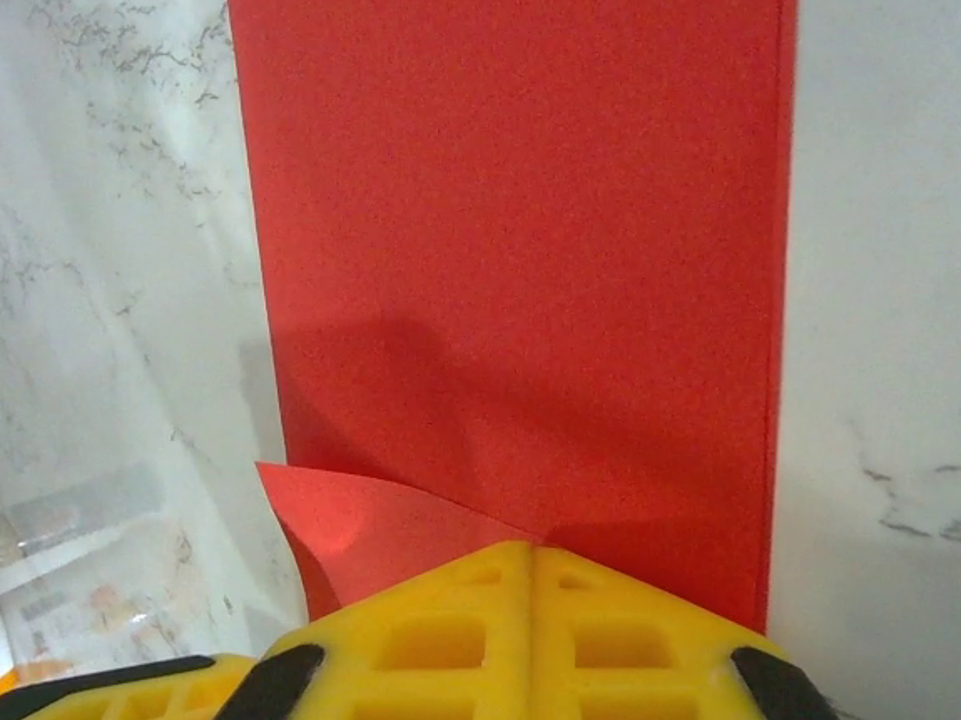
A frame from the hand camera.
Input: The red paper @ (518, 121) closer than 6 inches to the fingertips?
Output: Yes.
